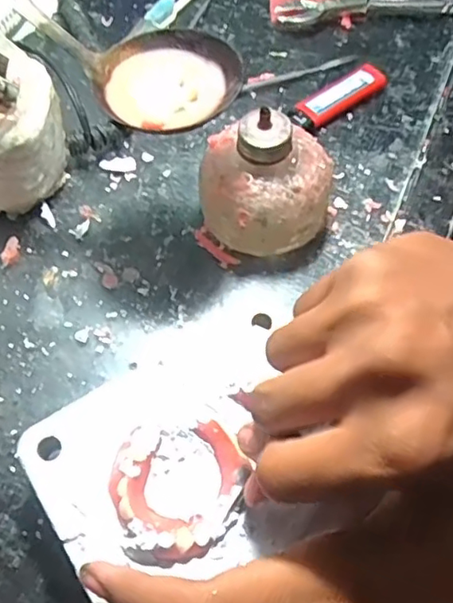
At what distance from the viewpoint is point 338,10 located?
18.03 inches

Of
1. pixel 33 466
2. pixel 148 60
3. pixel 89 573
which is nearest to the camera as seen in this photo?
pixel 89 573

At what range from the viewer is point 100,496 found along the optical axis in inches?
9.88

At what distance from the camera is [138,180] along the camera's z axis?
390 millimetres

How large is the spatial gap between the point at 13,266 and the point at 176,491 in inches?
6.98

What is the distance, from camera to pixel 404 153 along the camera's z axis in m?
0.401

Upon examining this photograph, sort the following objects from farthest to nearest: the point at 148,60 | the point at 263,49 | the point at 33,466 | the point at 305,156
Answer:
the point at 263,49 → the point at 305,156 → the point at 148,60 → the point at 33,466

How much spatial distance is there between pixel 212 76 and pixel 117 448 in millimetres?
184

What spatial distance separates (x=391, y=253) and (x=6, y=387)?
0.217 metres

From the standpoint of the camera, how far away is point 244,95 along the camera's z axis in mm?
430

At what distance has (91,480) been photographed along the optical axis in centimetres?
25.4

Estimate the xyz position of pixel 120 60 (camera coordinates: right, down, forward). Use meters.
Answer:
(-0.053, -0.120, 0.296)

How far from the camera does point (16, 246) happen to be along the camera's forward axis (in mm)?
359

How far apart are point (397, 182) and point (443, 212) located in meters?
0.035

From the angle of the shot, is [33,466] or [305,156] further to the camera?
[305,156]

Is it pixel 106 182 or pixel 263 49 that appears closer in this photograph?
pixel 106 182

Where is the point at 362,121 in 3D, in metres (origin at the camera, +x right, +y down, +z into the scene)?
(0.094, -0.124, 0.415)

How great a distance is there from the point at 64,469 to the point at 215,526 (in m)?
0.069

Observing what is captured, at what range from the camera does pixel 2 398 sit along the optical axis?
0.314m

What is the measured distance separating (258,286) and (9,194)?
0.157 meters

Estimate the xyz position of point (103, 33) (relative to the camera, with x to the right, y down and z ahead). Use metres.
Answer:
(-0.096, -0.208, 0.461)

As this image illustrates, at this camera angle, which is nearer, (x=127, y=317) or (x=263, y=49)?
(x=127, y=317)

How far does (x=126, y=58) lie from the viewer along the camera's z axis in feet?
0.973
